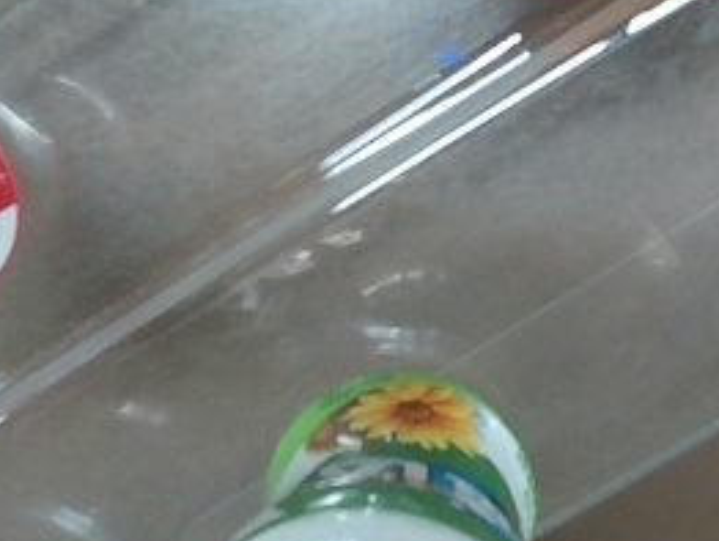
Which of the point at x=248, y=6 and the point at x=152, y=531 is at the front, depth-wise?
The point at x=152, y=531 is the nearer one.
What's the depth of the point at x=349, y=421 in this frame?
It's roughly 18.4 centimetres from the lens.
Estimate the camera's range to the point at x=506, y=245.
Roughly 19.9 centimetres.
Checking: how far is the point at x=262, y=284 from my camera right now?
The depth is 20.5 centimetres.
Is the gap between the camera and the point at x=15, y=413 smaller than 9 centimetres?
no
Length of the straight line joining the point at x=248, y=6 and the point at x=657, y=333?
~19.1 centimetres
the depth at the point at x=657, y=333?
Depth: 20.0 centimetres.
what's the real distance the point at x=262, y=284 to the point at x=152, y=531
About 5.6 centimetres apart.
